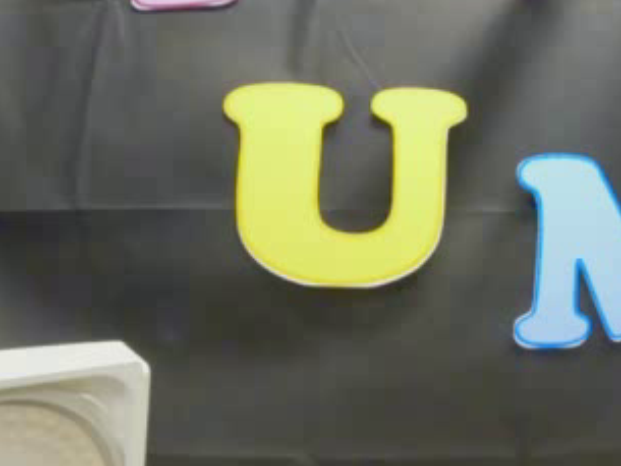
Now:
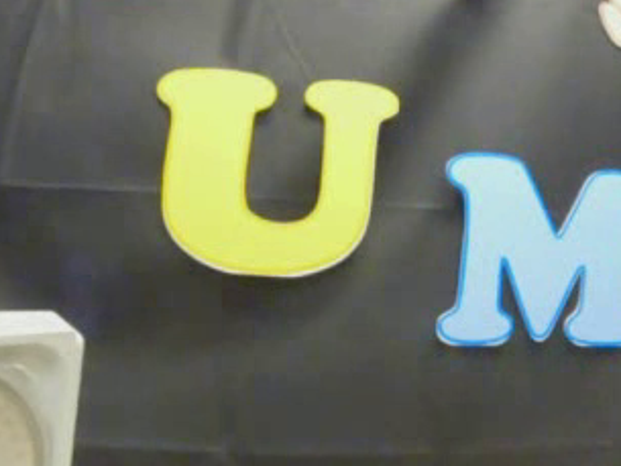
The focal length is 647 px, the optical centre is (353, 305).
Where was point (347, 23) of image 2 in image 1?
[408, 28]
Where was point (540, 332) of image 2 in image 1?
[619, 332]
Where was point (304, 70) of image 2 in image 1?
[368, 78]
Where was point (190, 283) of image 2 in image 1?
[269, 296]
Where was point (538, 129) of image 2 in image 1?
[608, 125]
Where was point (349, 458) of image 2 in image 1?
[431, 463]
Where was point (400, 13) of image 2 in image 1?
[461, 14]
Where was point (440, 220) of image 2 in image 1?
[515, 223]
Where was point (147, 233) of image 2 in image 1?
[225, 248]
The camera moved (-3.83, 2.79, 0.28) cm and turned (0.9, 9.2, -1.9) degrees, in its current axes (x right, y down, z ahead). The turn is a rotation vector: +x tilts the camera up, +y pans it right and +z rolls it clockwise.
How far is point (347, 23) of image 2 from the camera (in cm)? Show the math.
Match in image 1: (408, 28)
Lens distortion: too large to triangulate
Depth ~ 92.7 cm
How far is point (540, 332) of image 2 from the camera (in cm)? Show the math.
Match in image 1: (619, 332)
Lens distortion: too large to triangulate
Depth ~ 97.9 cm
